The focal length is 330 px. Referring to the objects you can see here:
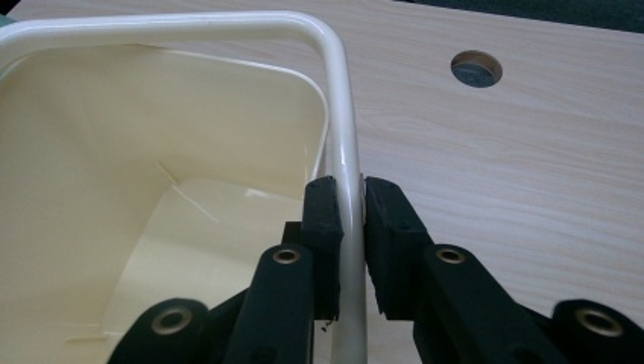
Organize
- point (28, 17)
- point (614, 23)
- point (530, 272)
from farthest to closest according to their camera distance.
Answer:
1. point (614, 23)
2. point (28, 17)
3. point (530, 272)

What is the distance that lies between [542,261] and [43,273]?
336 millimetres

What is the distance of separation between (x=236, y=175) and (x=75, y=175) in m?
0.11

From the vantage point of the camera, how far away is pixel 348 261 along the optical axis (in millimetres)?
90

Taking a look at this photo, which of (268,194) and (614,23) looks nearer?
(268,194)

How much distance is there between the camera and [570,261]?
0.24m

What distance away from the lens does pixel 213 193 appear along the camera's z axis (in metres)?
0.28

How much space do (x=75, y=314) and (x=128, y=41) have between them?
0.607ft

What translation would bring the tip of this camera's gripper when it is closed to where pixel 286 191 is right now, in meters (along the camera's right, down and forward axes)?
(-0.037, 0.002, 0.158)

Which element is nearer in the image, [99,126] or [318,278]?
[318,278]

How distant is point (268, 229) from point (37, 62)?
172 mm

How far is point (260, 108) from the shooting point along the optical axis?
20.5 centimetres

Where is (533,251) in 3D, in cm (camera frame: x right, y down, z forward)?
(16.0, 5.2, 24.7)

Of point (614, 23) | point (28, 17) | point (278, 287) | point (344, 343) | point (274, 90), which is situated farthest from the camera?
point (614, 23)

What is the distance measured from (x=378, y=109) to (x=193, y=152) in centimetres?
17.0

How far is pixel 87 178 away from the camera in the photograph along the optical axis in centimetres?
21.3

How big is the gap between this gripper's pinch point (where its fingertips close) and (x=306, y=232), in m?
0.04

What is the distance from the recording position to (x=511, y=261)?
0.24m

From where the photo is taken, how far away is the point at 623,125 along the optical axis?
0.956ft

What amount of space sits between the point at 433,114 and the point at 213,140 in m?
0.20

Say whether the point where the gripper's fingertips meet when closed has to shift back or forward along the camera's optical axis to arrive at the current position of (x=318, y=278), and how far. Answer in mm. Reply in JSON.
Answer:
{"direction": "back", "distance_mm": 35}

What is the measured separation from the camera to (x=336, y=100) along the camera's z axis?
0.12 metres

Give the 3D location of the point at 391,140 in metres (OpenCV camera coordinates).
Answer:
(0.062, -0.037, 0.296)

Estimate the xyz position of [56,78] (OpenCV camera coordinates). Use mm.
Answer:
(-144, -56, 178)

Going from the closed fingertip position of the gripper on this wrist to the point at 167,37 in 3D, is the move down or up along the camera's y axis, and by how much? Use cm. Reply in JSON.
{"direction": "up", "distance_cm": 7.6}

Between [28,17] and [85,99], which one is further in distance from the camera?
[28,17]

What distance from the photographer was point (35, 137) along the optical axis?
7.11 inches
